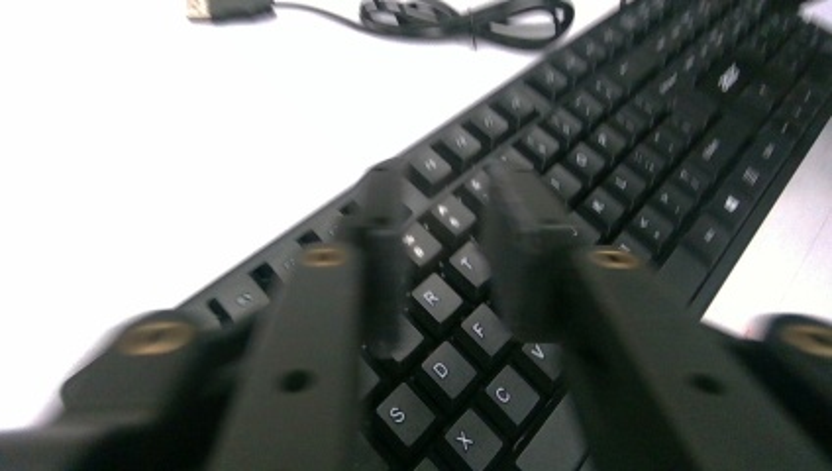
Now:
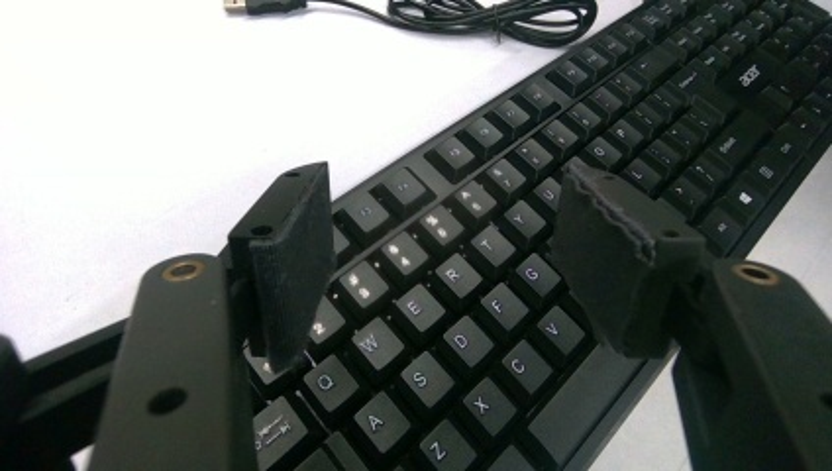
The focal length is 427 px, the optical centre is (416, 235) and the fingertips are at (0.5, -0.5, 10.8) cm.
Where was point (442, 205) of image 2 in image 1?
[418, 221]
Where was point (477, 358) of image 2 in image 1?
[459, 388]
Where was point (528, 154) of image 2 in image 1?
[508, 164]
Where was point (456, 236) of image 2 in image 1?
[433, 255]
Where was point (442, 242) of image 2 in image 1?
[419, 262]
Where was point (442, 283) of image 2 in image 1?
[420, 307]
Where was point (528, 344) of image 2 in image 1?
[513, 369]
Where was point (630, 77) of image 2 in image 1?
[611, 81]
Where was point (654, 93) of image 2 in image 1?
[635, 97]
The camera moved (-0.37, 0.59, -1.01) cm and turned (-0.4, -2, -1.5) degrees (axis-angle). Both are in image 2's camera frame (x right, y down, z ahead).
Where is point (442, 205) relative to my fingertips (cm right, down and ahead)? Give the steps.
In image 1: (418, 221)
Lens distortion: small
With the camera's turn undone = (418, 221) rotated by (0.4, 2, 1.5) degrees = (433, 218)
Parallax in y = 218 − 205 = 13 px
Pixels from centre = 218 − 235 = -17 px
Depth = (focal length × move down − pixels from centre × move ahead) / parallax = (427 × 0.59 − (-17) × (-1.01)) / 13 = (251.93 − 17.17) / 13 = 234.76 / 13 = 18.1 cm
Right of the camera = (x − centre x) × depth / focal length = (442 − 416) × 18.1 / 427 = 1.1 cm
Down from the camera = (y − centre y) × depth / focal length = (205 − 235) × 18.1 / 427 = -1.3 cm
From the fingertips = (right, down, depth) − fingertips = (1.1, -1.3, 18.1) − (0.5, -0.5, 10.8) = (0.6, -0.8, 7.3) cm
Between the fingers? no
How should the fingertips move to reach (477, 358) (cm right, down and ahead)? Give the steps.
In image 1: (459, 388)
Lens distortion: small
With the camera's turn undone = (459, 388) rotated by (0.4, 2, 1.5) degrees = (470, 387)
Parallax in y = 387 − 358 = 29 px
Pixels from centre = 387 − 235 = 152 px
Depth = (focal length × move down − pixels from centre × move ahead) / parallax = (427 × 0.59 − 152 × (-1.01)) / 29 = (251.93 − (-153.52)) / 29 = 405.45 / 29 = 14.0 cm
Right of the camera = (x − centre x) × depth / focal length = (477 − 416) × 14.0 / 427 = 2.0 cm
Down from the camera = (y − centre y) × depth / focal length = (358 − 235) × 14.0 / 427 = 4.0 cm
From the fingertips = (right, down, depth) − fingertips = (2.0, 4.0, 14.0) − (0.5, -0.5, 10.8) = (1.5, 4.5, 3.2) cm
Between the fingers? no
